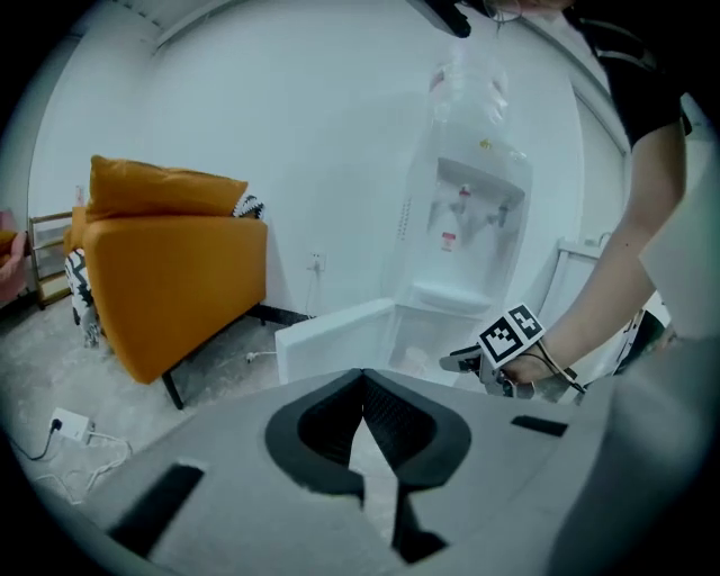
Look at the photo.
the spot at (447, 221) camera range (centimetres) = 36.0
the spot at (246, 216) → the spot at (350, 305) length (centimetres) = 63.5
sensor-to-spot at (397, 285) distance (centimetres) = 42.0
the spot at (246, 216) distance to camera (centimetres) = 64.3
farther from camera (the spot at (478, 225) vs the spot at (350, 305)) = spot at (350, 305)
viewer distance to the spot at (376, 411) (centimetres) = 8.6
